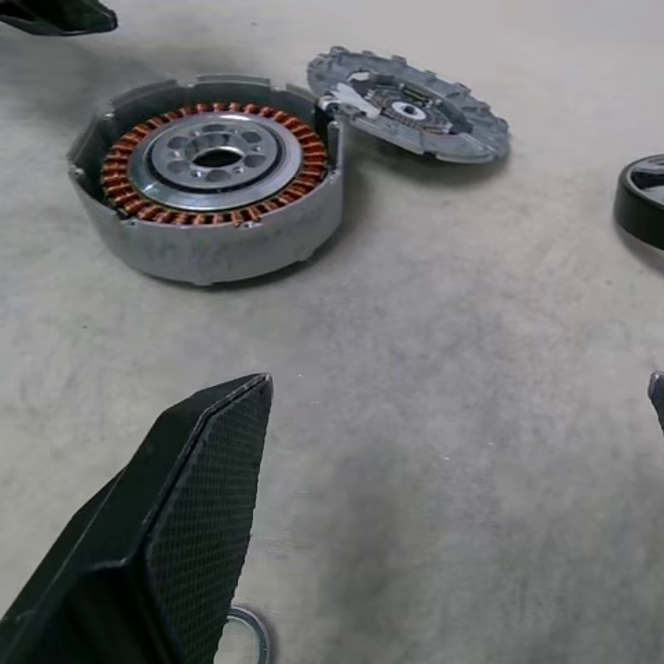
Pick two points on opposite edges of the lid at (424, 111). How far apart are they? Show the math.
Physical span ~ 8.3 cm
Opposite edges: (310, 62), (508, 148)
Span in the image = sqrt((508 - 310)**2 + (148 - 62)**2) = 216 px
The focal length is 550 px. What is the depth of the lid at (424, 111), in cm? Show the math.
Distance from the camera = focal length * physical span / span in the image = 550 * 8.3 / 216 = 21.1 cm
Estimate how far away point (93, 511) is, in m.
0.062
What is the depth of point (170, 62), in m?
0.244
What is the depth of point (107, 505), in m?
0.063
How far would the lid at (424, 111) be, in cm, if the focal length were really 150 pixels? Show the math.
Distance from the camera = focal length * physical span / span in the image = 150 * 8.3 / 216 = 5.8 cm
